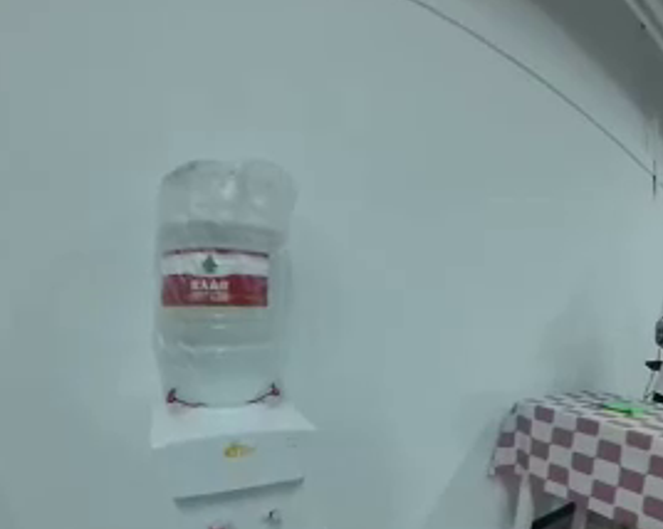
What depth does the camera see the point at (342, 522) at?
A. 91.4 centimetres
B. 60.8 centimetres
A
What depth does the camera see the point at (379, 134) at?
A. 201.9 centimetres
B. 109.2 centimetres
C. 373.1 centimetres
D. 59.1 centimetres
B
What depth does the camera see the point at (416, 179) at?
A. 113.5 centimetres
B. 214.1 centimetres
A
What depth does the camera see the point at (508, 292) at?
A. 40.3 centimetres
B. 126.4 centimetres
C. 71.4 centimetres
B
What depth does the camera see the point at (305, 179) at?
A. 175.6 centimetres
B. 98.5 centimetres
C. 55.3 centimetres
B
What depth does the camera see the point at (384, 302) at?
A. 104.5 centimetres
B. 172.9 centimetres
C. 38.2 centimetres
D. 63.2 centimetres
A
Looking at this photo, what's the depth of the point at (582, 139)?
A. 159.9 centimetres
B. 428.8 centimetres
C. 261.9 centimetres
A
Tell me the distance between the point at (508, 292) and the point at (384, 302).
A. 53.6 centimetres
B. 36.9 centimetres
A
